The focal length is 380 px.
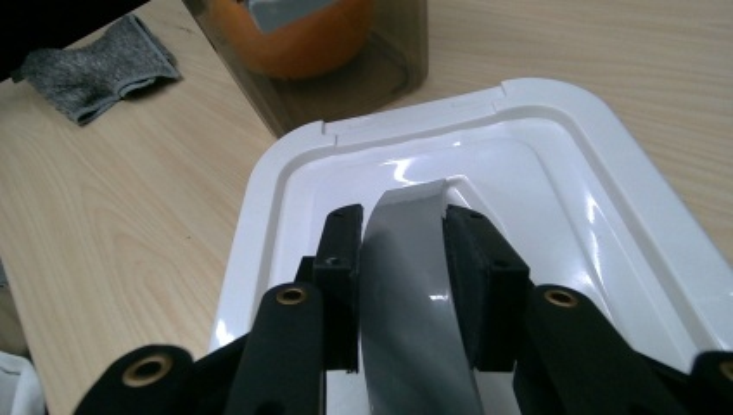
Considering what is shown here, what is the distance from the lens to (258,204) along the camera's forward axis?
17.4cm

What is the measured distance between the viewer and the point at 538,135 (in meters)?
0.174

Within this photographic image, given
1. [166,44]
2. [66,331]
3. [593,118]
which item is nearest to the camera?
[593,118]

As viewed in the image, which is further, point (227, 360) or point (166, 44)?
point (166, 44)

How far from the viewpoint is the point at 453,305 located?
7.5 cm

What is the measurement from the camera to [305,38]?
0.206 m

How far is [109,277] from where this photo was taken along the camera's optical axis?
0.232m

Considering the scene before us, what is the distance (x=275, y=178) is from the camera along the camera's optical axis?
0.181 m

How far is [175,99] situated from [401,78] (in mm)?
229

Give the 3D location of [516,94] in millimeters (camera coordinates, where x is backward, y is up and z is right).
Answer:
(-183, 55, 73)

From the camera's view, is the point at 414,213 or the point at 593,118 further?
the point at 593,118

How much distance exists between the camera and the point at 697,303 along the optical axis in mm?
92

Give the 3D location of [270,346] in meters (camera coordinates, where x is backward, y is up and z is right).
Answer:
(-0.056, -0.021, -0.014)

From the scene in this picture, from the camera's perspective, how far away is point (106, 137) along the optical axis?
344 millimetres

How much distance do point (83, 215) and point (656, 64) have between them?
0.409 m

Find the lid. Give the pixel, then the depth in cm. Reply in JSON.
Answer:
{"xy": [554, 163], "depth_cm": 16.4}

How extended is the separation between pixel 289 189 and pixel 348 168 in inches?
1.19

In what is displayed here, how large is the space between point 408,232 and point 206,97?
32.0 cm
